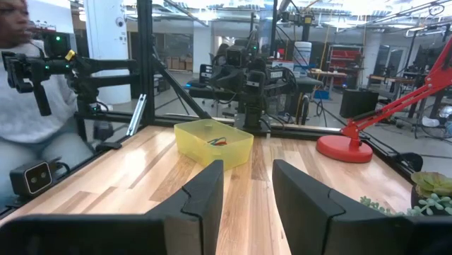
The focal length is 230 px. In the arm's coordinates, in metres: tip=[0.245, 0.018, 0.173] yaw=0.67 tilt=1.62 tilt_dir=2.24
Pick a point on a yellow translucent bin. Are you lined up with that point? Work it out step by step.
Yellow translucent bin: pixel (196, 146)
Spot straight below the gripper: below the image
Offset right in the image ≈ -0.065 m
Offset up in the image ≈ 0.399 m
Image right, in the arm's axes = (cos(yaw), sin(yaw)) = (cos(0.67), sin(0.67)) = (0.784, 0.621)
Image up, in the arm's axes = (-sin(yaw), cos(yaw)) = (-0.621, 0.784)
Move = offset right · image right + offset up · image up = -0.065 · (0.784, 0.621) + 0.399 · (-0.621, 0.784) = (-0.299, 0.272) m
New position = tip + move = (0.245, 0.018) + (-0.299, 0.272) = (-0.054, 0.290) m
Length of the move = √((-0.299)² + 0.272²) = 0.404 m
Lined up (within 0.02 m)? 0.404 ≥ 0.02, so no
